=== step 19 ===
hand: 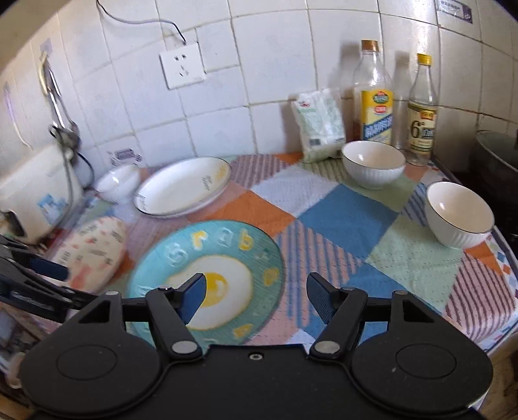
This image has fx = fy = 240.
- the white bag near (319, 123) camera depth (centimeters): 43.9
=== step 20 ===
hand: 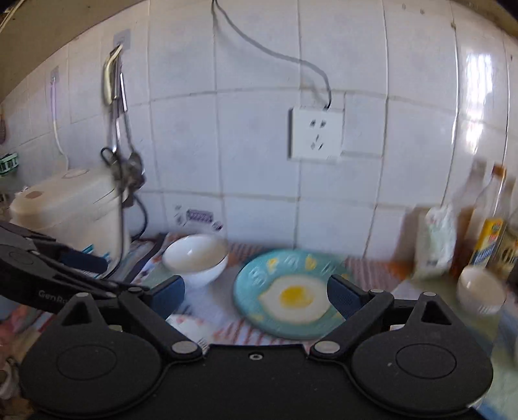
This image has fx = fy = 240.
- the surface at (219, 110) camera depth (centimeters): 40.1
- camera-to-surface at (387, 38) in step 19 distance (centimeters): 32.8
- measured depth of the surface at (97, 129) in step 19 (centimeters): 52.5
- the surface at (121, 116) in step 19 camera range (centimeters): 50.3
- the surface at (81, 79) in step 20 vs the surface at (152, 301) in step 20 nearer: surface at (152, 301) in step 20
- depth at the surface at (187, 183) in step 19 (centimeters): 49.5
